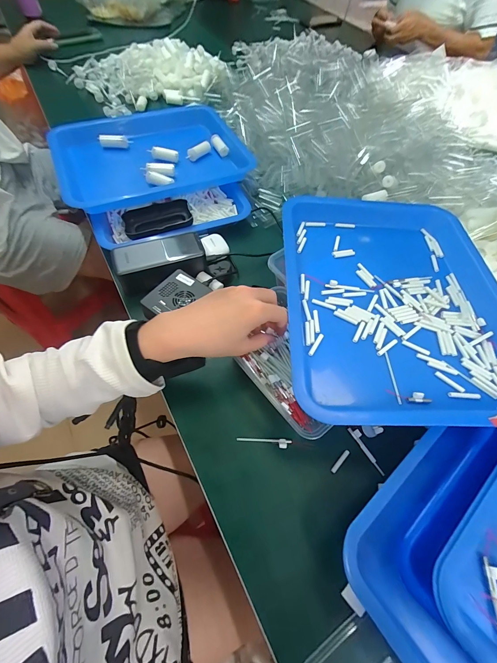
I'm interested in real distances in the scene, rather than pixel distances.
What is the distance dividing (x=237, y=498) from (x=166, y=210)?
0.439 m

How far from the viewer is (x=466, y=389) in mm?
297

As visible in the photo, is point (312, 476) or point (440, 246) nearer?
point (312, 476)

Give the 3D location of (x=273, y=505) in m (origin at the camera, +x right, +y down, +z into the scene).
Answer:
(0.027, 0.184, 0.300)

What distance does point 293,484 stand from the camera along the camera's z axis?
0.311 meters

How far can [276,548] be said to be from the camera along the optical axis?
28.2 cm

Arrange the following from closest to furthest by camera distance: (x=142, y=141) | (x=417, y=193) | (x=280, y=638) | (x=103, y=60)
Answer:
(x=280, y=638), (x=417, y=193), (x=142, y=141), (x=103, y=60)

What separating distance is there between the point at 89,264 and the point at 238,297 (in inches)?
29.33

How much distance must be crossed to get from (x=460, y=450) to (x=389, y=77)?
35.98 inches

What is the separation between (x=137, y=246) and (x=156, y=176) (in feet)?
0.562

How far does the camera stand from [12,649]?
0.172 meters

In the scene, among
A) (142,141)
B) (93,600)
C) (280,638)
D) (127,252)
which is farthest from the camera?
(142,141)

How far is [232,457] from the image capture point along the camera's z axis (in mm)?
319

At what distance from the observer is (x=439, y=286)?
14.74 inches

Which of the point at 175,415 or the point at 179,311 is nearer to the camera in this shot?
the point at 179,311

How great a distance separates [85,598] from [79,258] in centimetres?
73.5

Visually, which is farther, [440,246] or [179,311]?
[440,246]

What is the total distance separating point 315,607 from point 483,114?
0.998m

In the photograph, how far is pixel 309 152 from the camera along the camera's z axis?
56.6cm

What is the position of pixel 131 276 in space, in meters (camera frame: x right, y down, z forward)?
(-0.165, -0.078, 0.398)

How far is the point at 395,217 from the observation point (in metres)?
0.437

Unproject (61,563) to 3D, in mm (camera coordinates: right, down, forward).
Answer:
(-171, 213, 260)

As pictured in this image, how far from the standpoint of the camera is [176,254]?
0.414 meters
